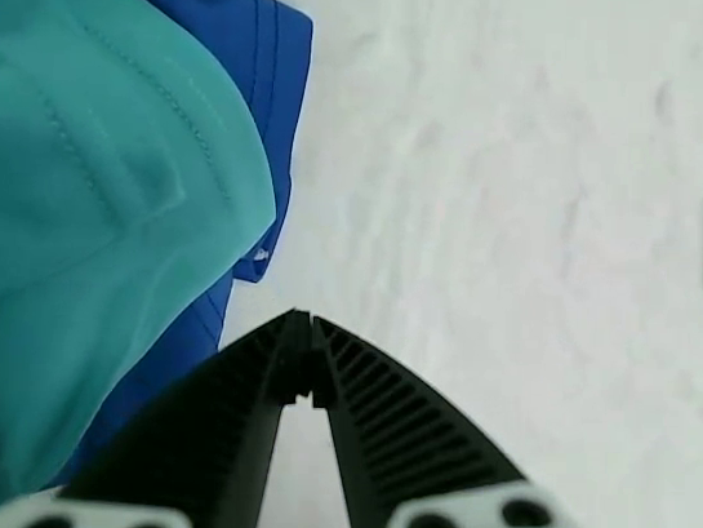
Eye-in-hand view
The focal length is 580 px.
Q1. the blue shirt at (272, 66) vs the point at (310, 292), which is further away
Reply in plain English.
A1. I think the point at (310, 292).

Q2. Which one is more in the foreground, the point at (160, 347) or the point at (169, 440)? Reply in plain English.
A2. The point at (169, 440), it seems.

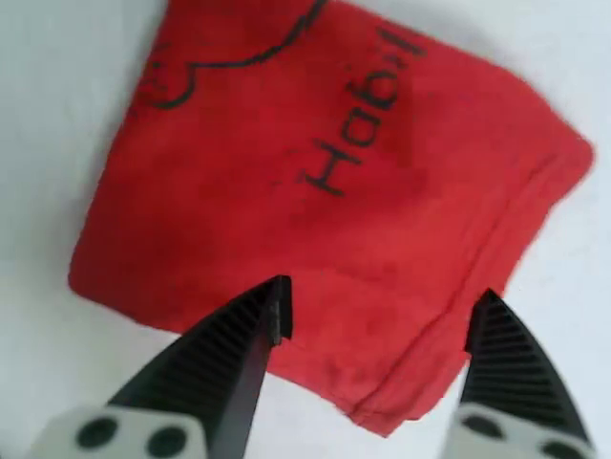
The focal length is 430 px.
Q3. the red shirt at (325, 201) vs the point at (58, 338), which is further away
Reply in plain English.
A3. I think the point at (58, 338).

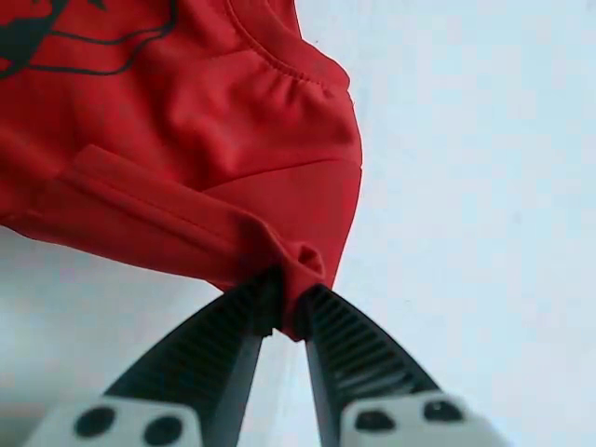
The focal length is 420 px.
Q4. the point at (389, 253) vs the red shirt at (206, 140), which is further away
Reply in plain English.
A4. I think the point at (389, 253).

